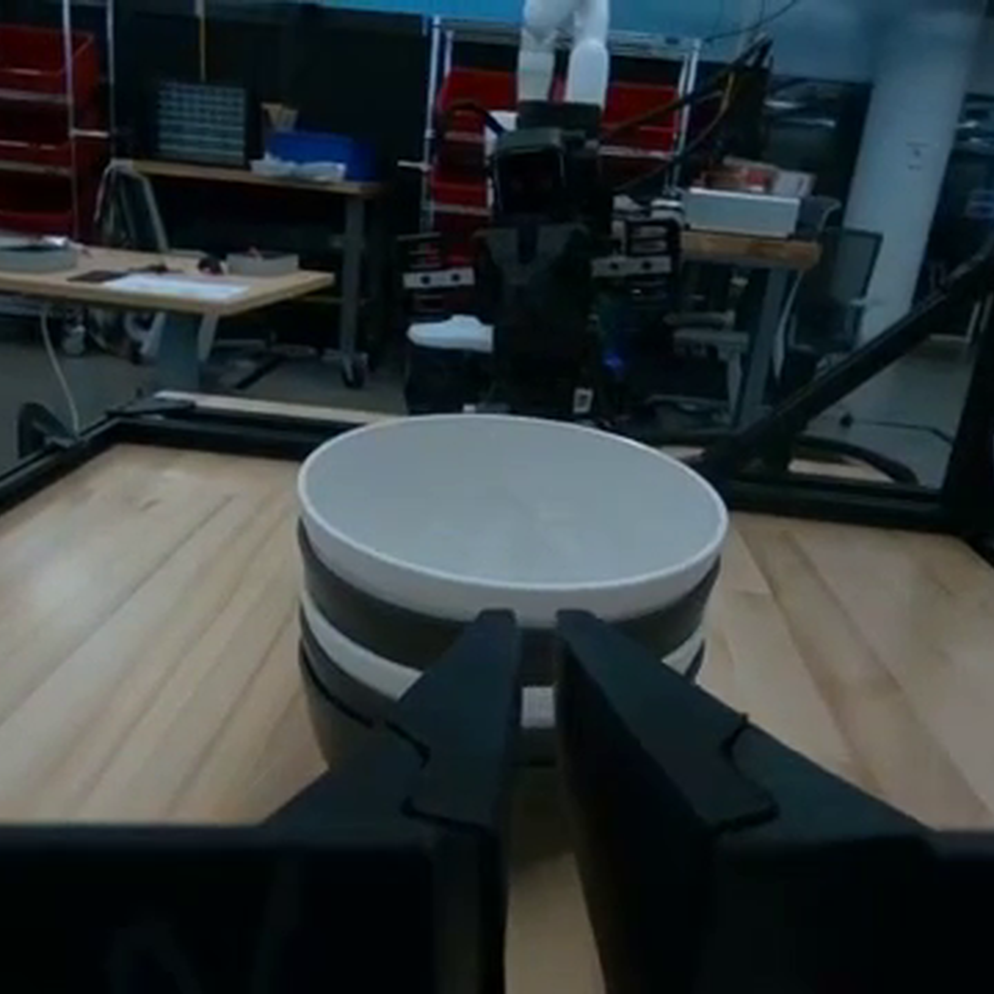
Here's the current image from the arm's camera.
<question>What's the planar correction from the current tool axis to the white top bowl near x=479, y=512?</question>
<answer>Left: 0.8 cm, down: 6.8 cm</answer>
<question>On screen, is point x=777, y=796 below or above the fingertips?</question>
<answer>Below</answer>
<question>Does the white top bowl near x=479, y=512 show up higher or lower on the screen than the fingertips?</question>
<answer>Higher</answer>
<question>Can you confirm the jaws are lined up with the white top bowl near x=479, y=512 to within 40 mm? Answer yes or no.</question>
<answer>No</answer>
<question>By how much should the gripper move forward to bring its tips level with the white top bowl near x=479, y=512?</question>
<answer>23.5 cm</answer>
